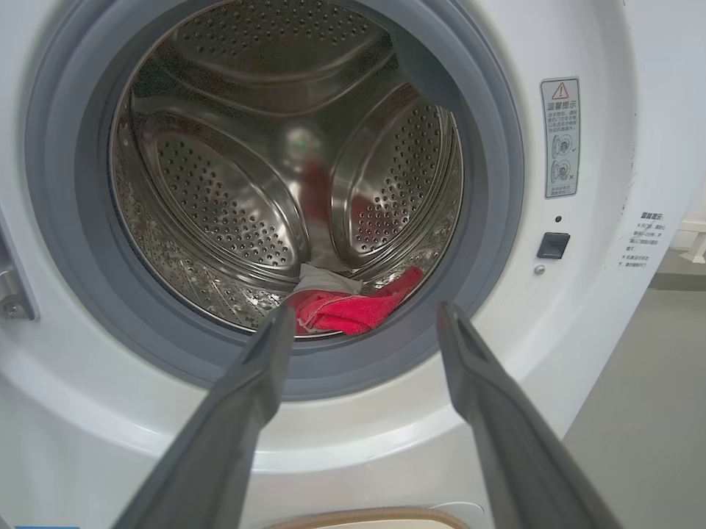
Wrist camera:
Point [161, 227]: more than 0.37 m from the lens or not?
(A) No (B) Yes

B

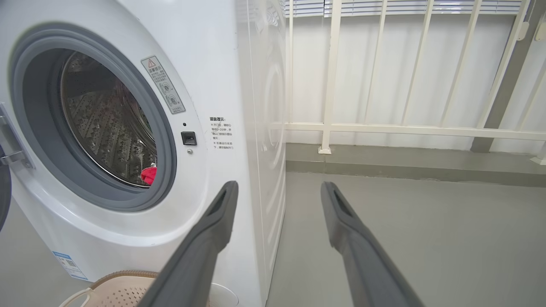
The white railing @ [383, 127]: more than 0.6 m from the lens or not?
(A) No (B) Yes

B

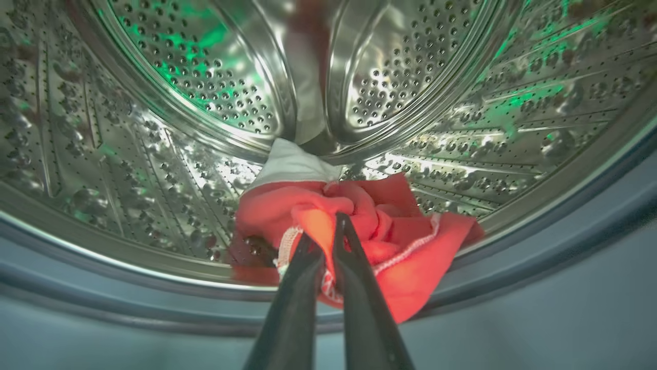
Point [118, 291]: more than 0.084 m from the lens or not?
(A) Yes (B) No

A

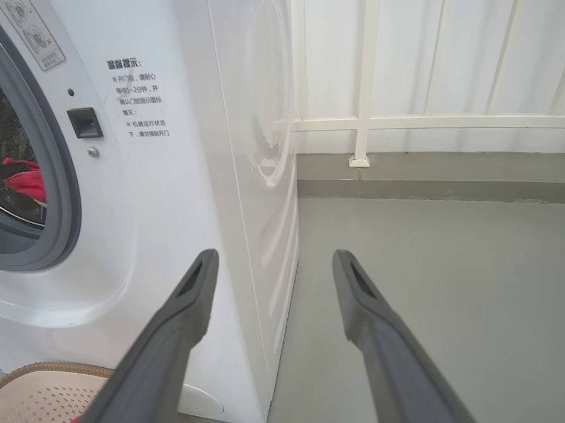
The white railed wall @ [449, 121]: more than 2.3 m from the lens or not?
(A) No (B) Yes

A

